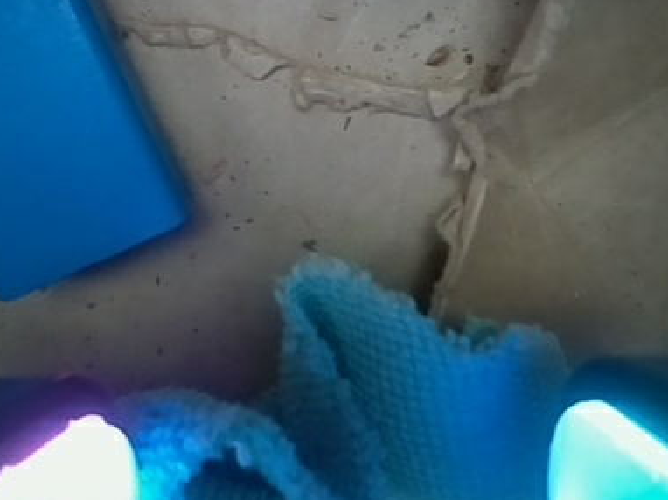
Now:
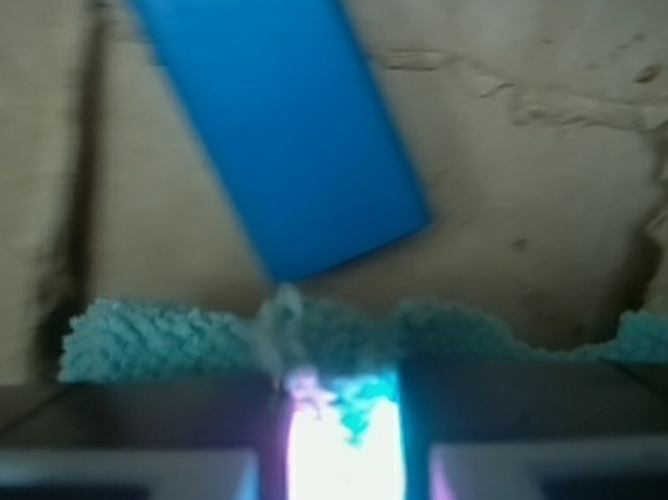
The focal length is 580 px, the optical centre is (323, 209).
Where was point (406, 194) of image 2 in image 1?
[153, 187]
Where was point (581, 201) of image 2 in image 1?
[372, 196]
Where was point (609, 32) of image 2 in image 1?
[395, 10]
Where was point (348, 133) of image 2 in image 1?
[77, 114]
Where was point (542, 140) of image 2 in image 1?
[328, 129]
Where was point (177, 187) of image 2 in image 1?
out of view
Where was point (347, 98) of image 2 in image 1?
[73, 72]
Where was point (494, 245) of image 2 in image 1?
[280, 246]
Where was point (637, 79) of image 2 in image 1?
[427, 62]
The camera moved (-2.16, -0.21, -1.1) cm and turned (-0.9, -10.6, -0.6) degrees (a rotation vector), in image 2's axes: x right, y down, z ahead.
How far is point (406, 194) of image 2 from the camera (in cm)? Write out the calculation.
Match in image 1: (153, 187)
Lens distortion: small
With the camera's turn undone = (153, 187) rotated by (0.9, 10.6, 0.6) degrees = (265, 178)
Disparity in x = 265 - 406 = -141 px
Pixels from centre = 265 - 323 = -58 px
Depth = (focal length * move right - pixels from centre * move ahead) / disparity = (580 * (-2.16) - (-58) * (-1.1)) / (-141) = (-1252.8 - 63.8) / (-141) = -1316.6 / (-141) = 9.3 cm
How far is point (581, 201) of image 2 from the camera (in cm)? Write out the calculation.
Match in image 1: (372, 196)
Lens distortion: small
With the camera's turn undone = (372, 196) rotated by (0.9, 10.6, 0.6) degrees = (483, 187)
Disparity in x = 483 - 581 = -98 px
Pixels from centre = 483 - 323 = 160 px
Depth = (focal length * move right - pixels from centre * move ahead) / disparity = (580 * (-2.16) - 160 * (-1.1)) / (-98) = (-1252.8 - (-176)) / (-98) = -1076.8 / (-98) = 11.0 cm
